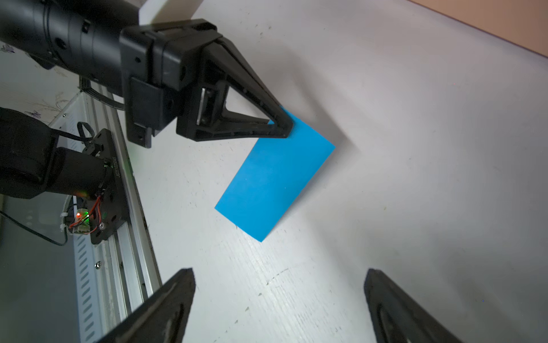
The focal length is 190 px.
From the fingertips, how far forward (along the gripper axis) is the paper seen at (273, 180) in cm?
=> About 9.6 centimetres
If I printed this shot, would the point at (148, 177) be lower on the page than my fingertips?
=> No
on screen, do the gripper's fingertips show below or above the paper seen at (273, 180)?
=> Below
